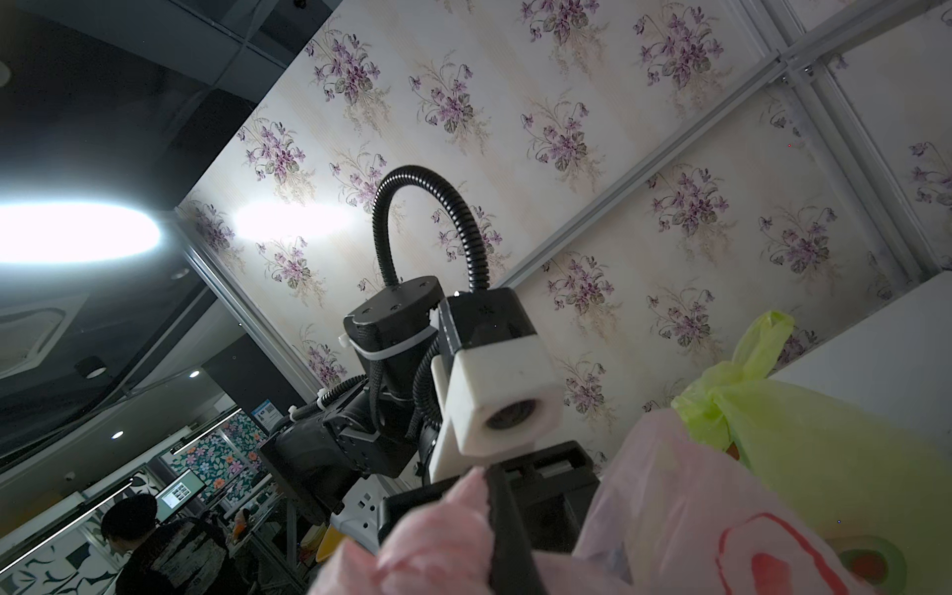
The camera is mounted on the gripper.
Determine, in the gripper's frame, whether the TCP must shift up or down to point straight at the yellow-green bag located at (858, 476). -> down
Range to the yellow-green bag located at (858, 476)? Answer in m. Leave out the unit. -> 0.255
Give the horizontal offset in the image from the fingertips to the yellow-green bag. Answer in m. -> 0.288 right
